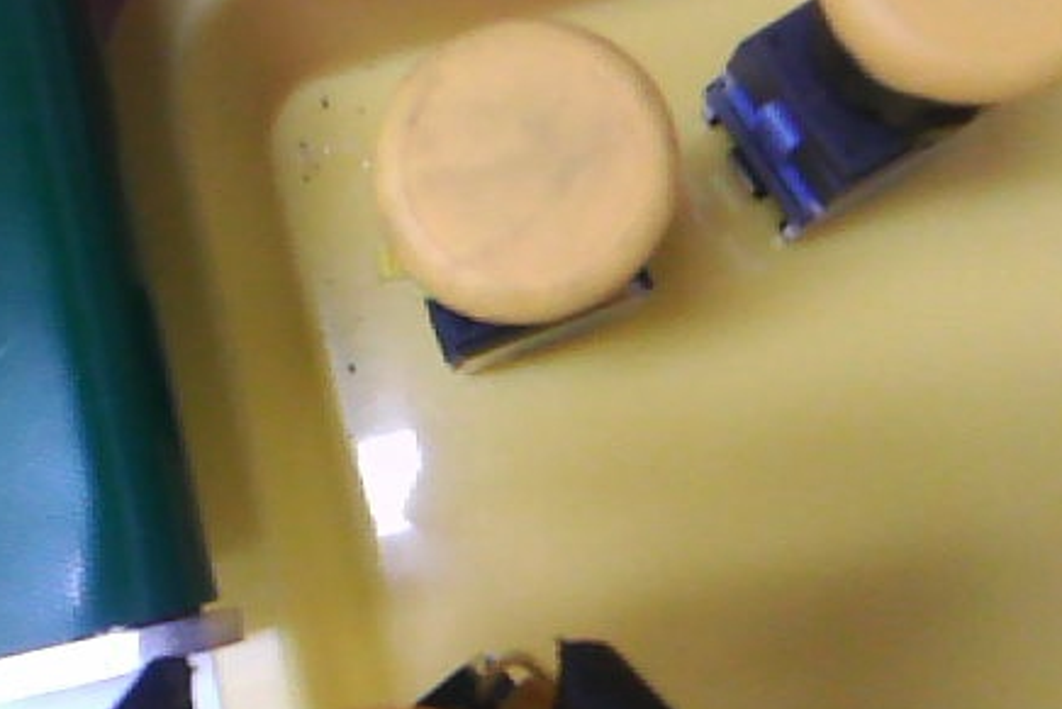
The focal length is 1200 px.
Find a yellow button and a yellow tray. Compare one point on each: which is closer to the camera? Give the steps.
Yellow button: pixel (527, 147), depth: about 14.7 cm
Yellow tray: pixel (846, 483), depth: about 21.2 cm
Depths: 14.7 < 21.2
Answer: yellow button
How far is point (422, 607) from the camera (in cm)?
21.8
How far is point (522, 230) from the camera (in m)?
0.146
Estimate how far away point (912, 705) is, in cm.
20.8
